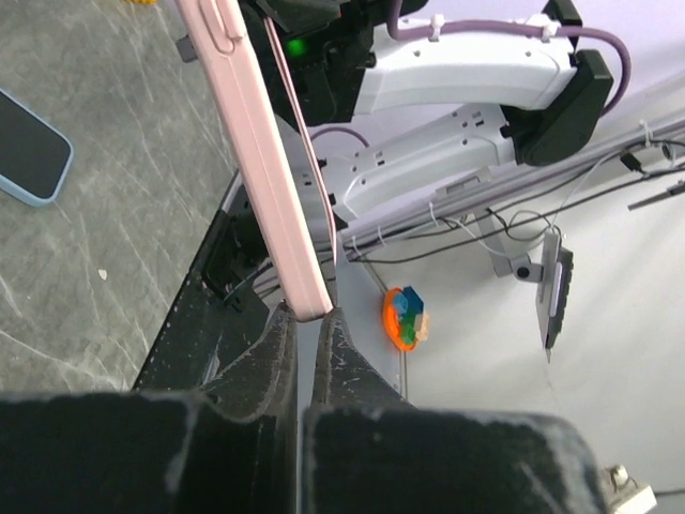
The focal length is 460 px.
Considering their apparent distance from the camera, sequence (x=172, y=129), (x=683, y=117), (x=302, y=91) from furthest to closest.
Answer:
1. (x=683, y=117)
2. (x=172, y=129)
3. (x=302, y=91)

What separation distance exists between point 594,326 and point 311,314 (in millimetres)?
1390

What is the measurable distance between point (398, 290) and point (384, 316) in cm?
7.9

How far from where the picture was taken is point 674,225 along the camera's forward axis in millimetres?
1063

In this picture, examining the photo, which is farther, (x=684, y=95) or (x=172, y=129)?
(x=684, y=95)

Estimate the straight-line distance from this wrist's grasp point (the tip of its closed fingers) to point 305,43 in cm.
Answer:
22.0

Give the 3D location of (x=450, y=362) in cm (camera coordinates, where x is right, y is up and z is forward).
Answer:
(33.2, -32.6, 143.0)

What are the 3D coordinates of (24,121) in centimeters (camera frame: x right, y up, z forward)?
(-25.0, 10.6, 35.4)

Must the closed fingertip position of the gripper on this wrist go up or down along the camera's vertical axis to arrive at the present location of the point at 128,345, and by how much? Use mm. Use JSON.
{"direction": "down", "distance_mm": 57}

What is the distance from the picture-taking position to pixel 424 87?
362 millimetres

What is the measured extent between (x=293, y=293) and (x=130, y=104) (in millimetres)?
460

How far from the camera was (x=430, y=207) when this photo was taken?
0.865 metres

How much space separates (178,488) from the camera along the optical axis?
0.109ft

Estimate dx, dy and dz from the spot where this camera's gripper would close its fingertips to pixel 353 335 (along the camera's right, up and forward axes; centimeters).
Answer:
(2.9, -11.8, 65.5)

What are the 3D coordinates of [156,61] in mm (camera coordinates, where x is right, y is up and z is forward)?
(-231, 243, 567)

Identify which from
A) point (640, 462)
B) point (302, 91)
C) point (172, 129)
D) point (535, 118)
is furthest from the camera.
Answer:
point (640, 462)

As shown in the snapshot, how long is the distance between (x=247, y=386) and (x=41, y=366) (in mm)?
307

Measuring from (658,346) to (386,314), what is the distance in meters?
0.934

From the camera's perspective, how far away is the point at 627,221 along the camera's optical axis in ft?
3.468

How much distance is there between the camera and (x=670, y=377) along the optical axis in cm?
146.2

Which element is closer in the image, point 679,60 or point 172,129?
point 172,129

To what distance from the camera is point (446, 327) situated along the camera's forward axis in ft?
4.310

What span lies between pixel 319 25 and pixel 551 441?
0.645 feet

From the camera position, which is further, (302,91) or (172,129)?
(172,129)

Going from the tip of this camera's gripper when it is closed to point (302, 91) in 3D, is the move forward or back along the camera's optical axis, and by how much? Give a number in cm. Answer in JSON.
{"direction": "forward", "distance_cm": 17.1}

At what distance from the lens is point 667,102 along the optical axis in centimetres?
76.0

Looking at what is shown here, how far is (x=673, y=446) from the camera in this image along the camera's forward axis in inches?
69.41
